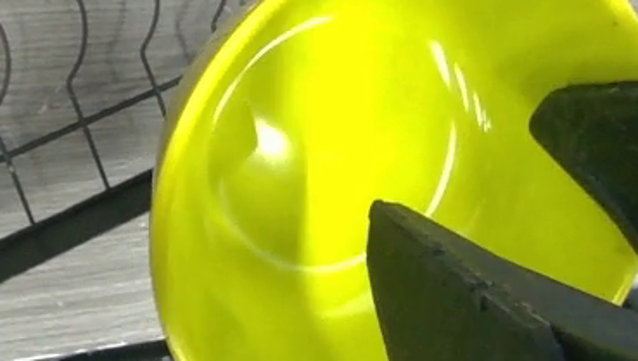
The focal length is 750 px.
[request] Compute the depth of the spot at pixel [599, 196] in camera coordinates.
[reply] 6.9 in
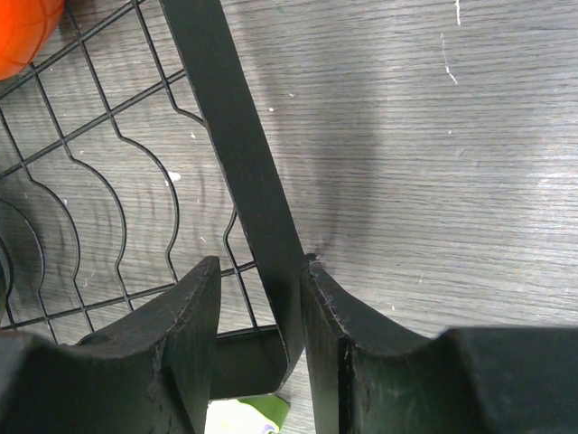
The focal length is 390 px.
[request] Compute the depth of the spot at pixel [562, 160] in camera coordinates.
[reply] 6.1 in
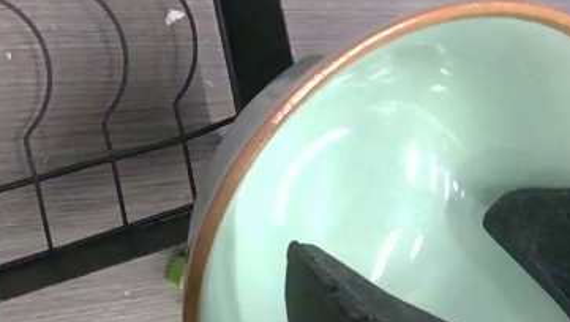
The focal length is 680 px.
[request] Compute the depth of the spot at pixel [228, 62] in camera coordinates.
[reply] 12.5 in
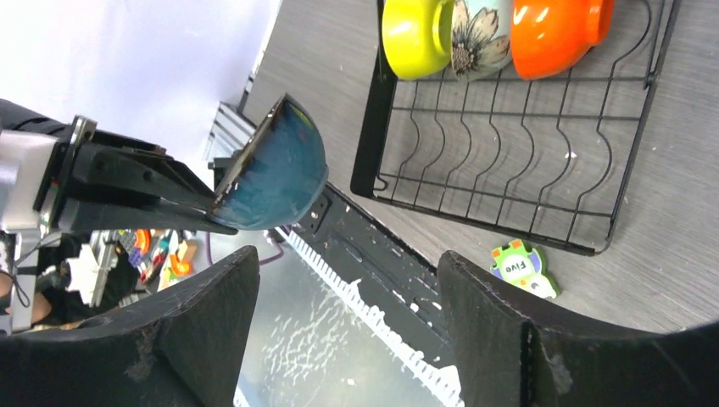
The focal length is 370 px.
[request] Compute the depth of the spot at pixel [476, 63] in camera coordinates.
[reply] 14.1 in
